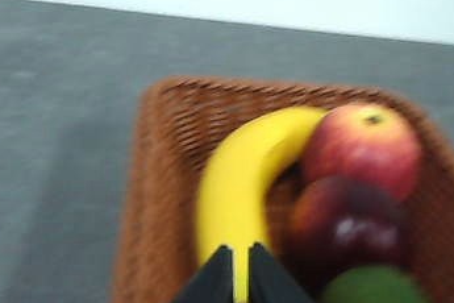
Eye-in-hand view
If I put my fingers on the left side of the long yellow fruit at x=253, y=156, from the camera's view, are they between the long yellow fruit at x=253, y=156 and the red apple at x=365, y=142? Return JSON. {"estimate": "no"}
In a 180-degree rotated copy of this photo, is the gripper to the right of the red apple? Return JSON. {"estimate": "yes"}
